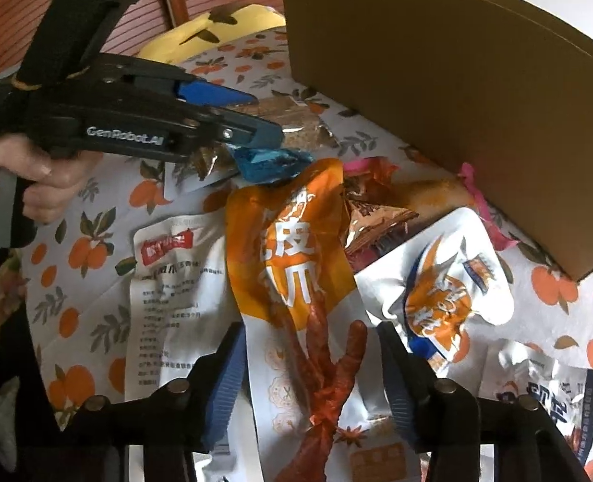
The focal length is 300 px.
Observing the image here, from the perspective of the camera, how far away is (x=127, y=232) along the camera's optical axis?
0.179 meters

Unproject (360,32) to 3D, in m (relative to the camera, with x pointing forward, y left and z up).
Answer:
(0.162, -0.042, 0.143)

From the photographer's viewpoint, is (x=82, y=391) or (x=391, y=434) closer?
(x=391, y=434)

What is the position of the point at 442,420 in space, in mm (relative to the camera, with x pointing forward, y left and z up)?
(58, -37, -45)

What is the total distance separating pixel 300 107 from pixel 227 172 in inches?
2.62

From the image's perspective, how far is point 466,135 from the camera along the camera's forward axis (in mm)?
152

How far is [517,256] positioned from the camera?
0.145m

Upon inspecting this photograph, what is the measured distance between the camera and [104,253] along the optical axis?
172mm

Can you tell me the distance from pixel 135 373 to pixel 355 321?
0.362 ft

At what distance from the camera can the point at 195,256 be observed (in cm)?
15.5

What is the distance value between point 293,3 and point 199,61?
20.1 centimetres

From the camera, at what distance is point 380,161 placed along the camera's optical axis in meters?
0.160

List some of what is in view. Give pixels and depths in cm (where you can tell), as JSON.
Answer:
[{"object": "silver pack", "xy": [559, 392]}, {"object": "red label", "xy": [167, 247], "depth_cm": 16.4}]

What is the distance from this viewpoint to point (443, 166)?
0.608 feet

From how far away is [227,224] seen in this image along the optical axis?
149 mm

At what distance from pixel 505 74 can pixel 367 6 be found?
96mm

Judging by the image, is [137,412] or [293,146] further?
[293,146]
